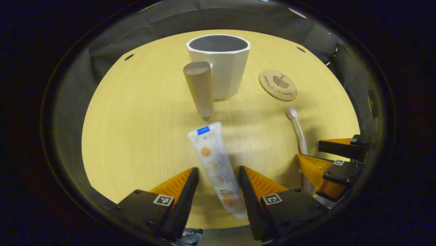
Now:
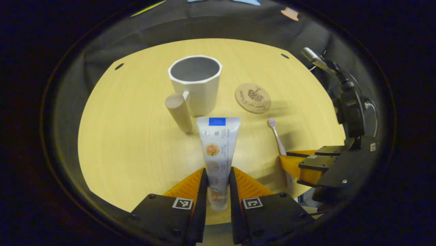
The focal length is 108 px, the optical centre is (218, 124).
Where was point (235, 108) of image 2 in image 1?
[260, 94]
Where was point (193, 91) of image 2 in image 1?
[218, 64]
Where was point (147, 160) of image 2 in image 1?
[154, 151]
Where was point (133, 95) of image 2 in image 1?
[143, 80]
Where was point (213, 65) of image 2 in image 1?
[239, 42]
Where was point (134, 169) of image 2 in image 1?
[138, 162]
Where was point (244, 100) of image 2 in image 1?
[270, 86]
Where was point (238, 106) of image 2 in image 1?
[264, 92]
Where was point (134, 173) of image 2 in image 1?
[138, 166]
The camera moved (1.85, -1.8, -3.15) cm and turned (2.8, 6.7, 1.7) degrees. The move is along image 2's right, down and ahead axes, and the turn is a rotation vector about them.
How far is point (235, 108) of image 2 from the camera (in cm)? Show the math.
Match in image 1: (260, 94)
Lens distortion: too large to triangulate
Depth by eye: about 21.7 cm
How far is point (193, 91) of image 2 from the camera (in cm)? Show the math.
Match in image 1: (218, 64)
Lens distortion: too large to triangulate
Depth by eye: about 13.2 cm
